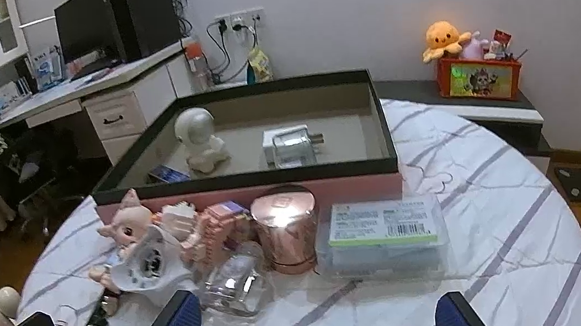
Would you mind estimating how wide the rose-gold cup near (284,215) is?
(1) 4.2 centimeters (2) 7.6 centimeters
1
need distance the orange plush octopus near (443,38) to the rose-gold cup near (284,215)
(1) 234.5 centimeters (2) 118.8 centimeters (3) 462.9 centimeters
2
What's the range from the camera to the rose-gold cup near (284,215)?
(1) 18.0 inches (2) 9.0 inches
2
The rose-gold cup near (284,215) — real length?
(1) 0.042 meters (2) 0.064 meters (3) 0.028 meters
2
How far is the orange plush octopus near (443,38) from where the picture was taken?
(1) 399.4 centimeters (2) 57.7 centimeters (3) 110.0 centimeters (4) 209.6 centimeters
3
